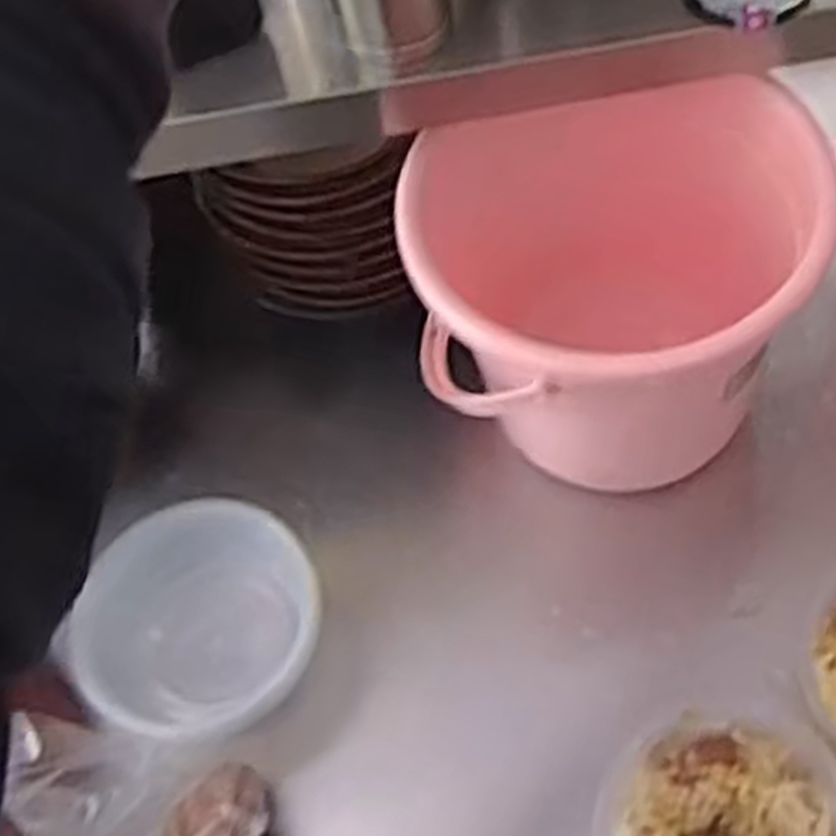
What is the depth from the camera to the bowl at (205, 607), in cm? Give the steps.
Edges: (58, 635), (319, 635)
Physical size across the line of sight ≈ 16.6 cm
Size in the image = 319 − 58 = 261 px
Focal length ≈ 1150 px
Distance from the camera = focal length × physical size ÷ size in the image = 1150 × 16.6 ÷ 261 = 73.1 cm
